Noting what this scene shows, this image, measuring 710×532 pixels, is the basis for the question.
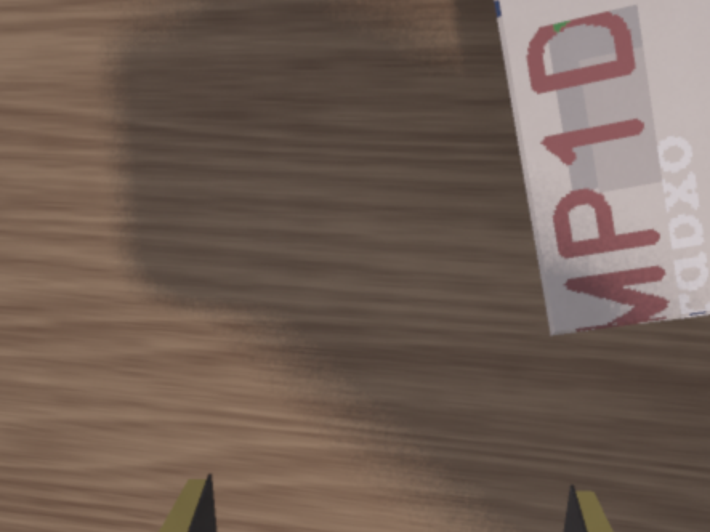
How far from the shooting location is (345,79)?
225 millimetres

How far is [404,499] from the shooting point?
0.242 m

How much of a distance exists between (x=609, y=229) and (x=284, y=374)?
0.477 ft

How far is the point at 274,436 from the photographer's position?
0.250 m

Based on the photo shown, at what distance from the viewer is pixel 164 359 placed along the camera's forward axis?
256 mm

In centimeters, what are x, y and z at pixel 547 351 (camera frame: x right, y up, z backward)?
(5.5, -2.4, -22.2)

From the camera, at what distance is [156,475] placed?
0.264 meters

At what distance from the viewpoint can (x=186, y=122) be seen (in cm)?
24.0

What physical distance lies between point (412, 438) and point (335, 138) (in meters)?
0.092

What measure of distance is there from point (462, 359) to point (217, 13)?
0.403 ft

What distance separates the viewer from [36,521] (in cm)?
28.1

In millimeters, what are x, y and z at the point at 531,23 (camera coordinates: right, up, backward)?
(26, 36, -117)

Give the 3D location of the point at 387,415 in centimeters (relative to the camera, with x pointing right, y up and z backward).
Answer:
(1.0, -4.6, -23.9)

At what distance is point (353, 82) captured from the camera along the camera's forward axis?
0.225 metres

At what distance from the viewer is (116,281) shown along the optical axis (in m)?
0.256
